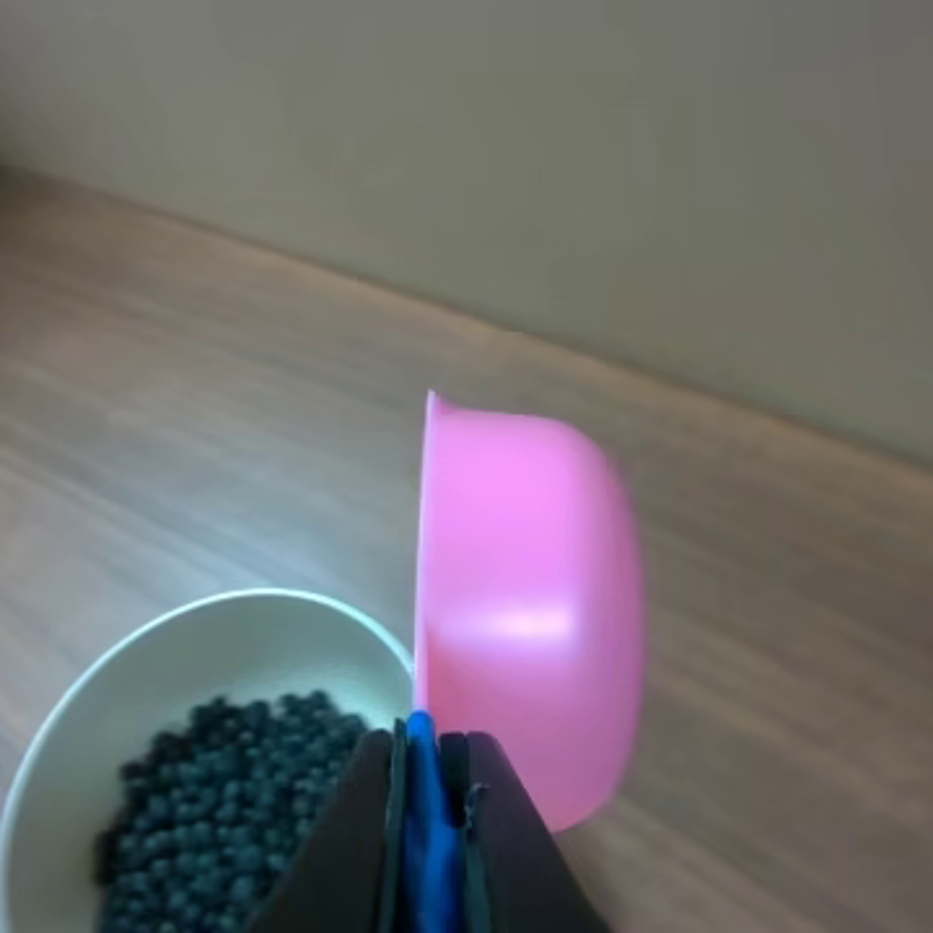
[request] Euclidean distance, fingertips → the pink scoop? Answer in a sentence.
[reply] The fingertips are 37 mm from the pink scoop.
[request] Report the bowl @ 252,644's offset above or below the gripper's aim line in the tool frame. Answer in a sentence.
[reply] It's 154 mm down.
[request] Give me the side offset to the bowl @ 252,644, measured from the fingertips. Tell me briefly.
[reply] Should be 80 mm to the left.
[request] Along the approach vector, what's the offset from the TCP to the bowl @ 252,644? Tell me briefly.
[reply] Estimated 231 mm.
